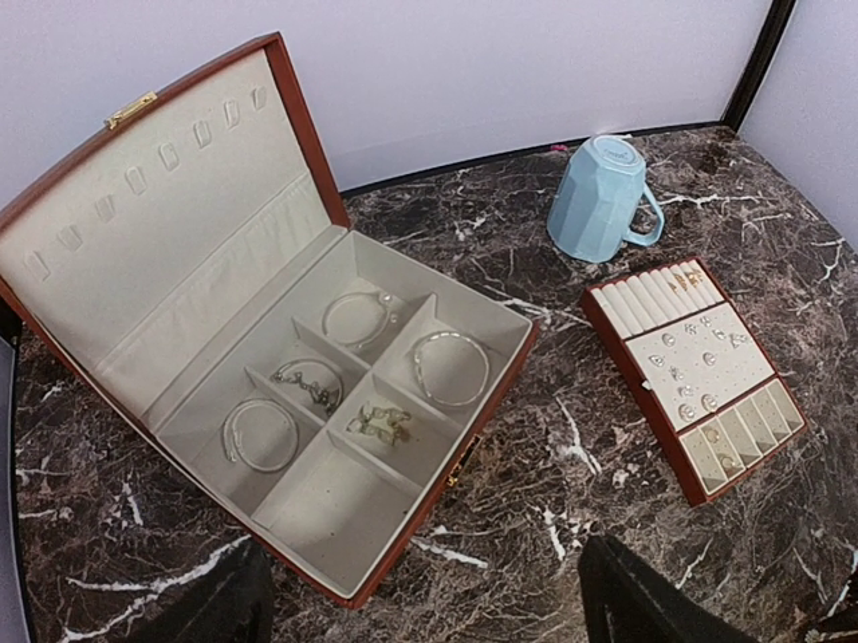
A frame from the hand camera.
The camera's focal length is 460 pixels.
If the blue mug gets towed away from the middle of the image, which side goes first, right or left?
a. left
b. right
b
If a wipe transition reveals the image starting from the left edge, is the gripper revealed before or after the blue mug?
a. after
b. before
b
